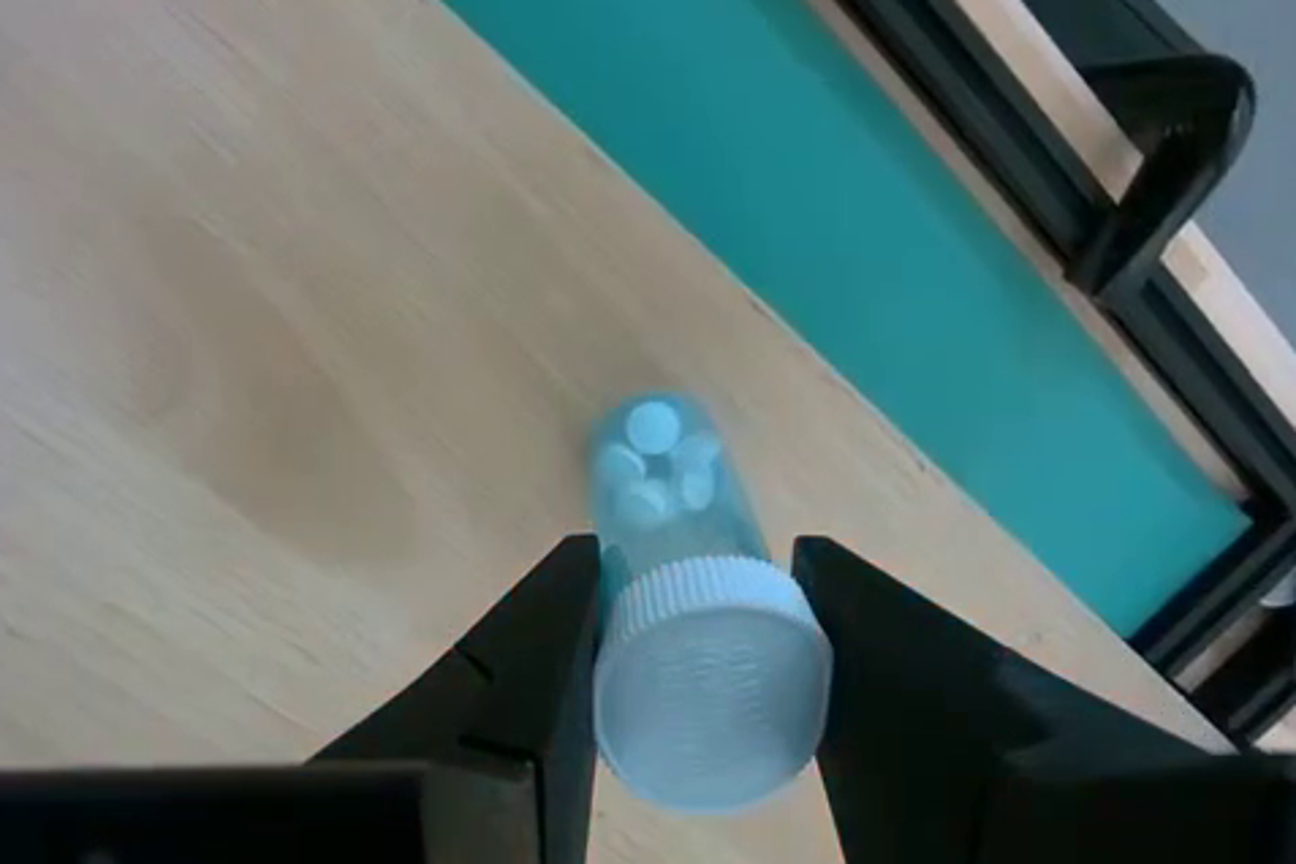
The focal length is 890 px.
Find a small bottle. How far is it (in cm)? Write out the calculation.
Location: (710, 672)
Endpoints: (604, 604), (805, 600)
Size in pixels = sqrt((805 - 604)**2 + (604 - 600)**2) = 201 px
Actual size ~ 2.0 cm
Depth = focal length * actual size / size in pixels = 890 * 2.0 / 201 = 8.9 cm
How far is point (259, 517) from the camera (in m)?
0.14
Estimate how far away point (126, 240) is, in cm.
13.0
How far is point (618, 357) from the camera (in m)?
0.14
